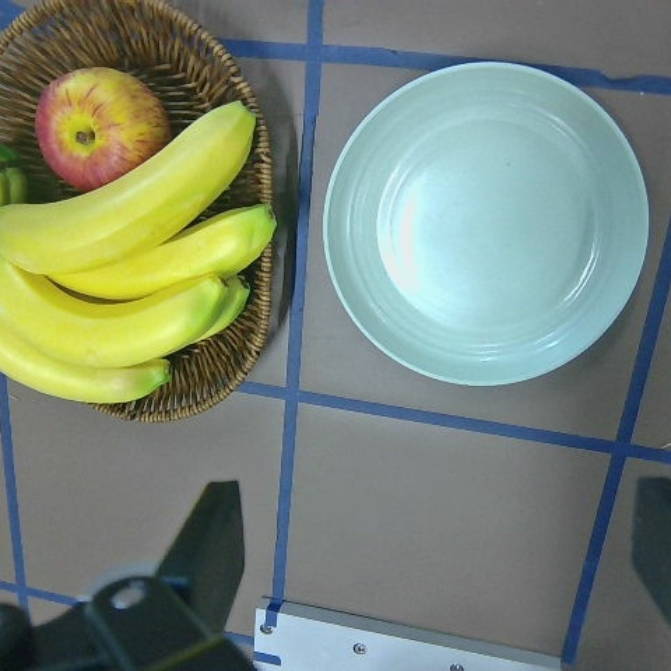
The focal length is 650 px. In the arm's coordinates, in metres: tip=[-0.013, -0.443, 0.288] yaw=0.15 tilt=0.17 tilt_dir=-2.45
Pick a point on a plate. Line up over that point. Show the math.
Plate: pixel (485, 215)
Where the gripper would land: (478, 269)
Error right in the picture ≈ 0.004 m
Error up in the picture ≈ 0.034 m
Picture right, in the arm's axes = (cos(yaw), sin(yaw)) = (cos(0.15), sin(0.15)) = (0.989, 0.149)
Picture up, in the arm's axes = (-sin(yaw), cos(yaw)) = (-0.149, 0.989)
Move = error right · picture right + error up · picture up = 0.004 · (0.989, 0.149) + 0.034 · (-0.149, 0.989) = (-0.001, 0.034) m
New position = tip + move = (-0.013, -0.443) + (-0.001, 0.034) = (-0.014, -0.409) m
Distance to move = √((-0.001)² + 0.034²) = 0.034 m
Already lined up (within 0.02 m)? 0.034 ≥ 0.02, so no
